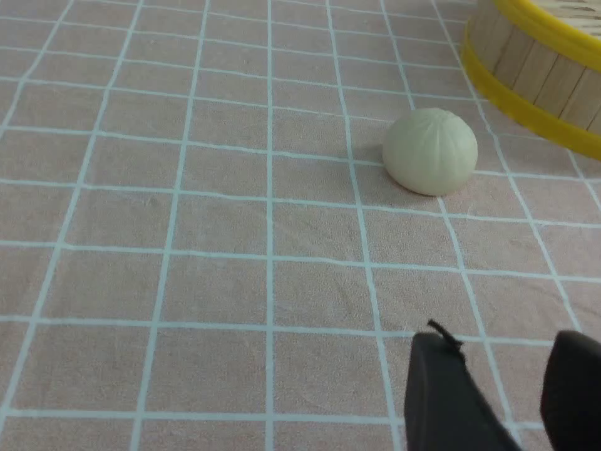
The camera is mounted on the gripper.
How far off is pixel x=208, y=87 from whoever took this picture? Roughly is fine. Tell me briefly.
The photo places pixel x=208, y=87 at a depth of 36 centimeters.
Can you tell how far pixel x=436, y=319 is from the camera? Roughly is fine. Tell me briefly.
The distance from the camera to pixel x=436, y=319 is 26 centimeters.
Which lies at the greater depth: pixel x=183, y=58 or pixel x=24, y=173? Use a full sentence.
Of the two, pixel x=183, y=58 and pixel x=24, y=173, the farther is pixel x=183, y=58.
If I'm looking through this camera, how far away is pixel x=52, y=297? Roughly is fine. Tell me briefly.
The distance from the camera to pixel x=52, y=297 is 23 centimeters.
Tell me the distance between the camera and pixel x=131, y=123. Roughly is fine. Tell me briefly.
The photo places pixel x=131, y=123 at a depth of 32 centimeters.
